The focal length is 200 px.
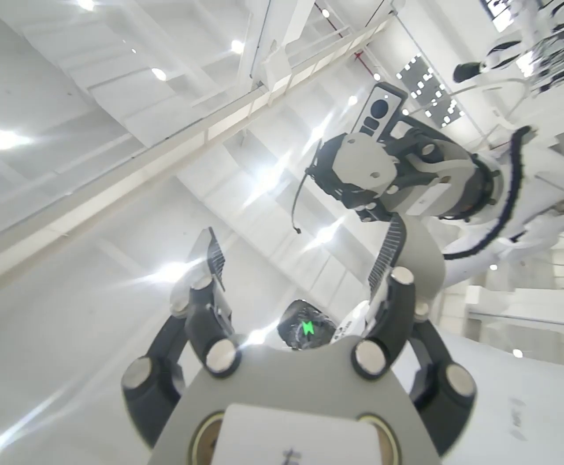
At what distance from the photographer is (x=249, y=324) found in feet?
10.444

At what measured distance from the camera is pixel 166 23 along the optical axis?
3.810m

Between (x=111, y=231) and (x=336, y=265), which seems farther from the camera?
(x=336, y=265)

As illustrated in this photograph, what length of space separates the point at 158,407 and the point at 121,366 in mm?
3605

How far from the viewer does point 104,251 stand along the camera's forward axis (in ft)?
8.874

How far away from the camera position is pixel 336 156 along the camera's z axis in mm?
178

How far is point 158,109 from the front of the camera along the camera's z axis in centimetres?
259.5

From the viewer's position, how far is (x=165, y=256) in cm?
295.0

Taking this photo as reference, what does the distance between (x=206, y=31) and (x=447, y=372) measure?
6.176 m

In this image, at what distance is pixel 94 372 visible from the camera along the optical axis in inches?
89.50

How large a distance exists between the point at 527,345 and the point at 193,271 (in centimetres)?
637.8

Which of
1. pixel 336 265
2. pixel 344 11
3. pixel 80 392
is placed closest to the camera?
pixel 80 392

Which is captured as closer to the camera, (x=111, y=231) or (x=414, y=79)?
(x=111, y=231)

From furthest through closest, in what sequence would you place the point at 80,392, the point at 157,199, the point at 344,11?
1. the point at 344,11
2. the point at 157,199
3. the point at 80,392

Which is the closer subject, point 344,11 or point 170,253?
point 170,253

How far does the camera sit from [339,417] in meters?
0.051

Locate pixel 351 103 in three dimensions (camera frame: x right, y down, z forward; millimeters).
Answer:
(1593, -3437, 5900)

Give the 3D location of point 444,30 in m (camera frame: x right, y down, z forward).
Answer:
(3.522, -4.511, 4.748)

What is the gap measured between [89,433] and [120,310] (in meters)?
1.312

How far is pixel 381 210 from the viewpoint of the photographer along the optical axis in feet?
0.691

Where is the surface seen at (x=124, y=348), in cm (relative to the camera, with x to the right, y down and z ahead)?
(-216.0, 163.5, 244.7)

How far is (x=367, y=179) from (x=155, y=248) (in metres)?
3.566

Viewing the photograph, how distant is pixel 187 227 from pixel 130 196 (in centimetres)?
88.9
